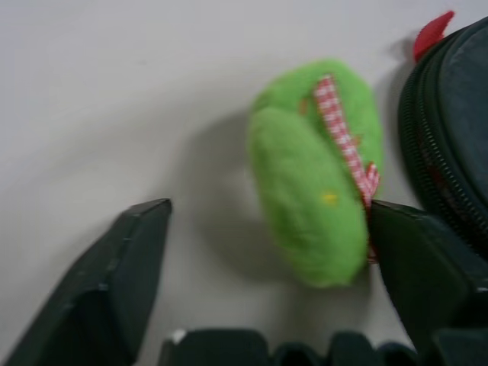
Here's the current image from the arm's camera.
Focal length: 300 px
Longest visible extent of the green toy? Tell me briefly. Measured along its longest side, the green toy is about 7.2cm.
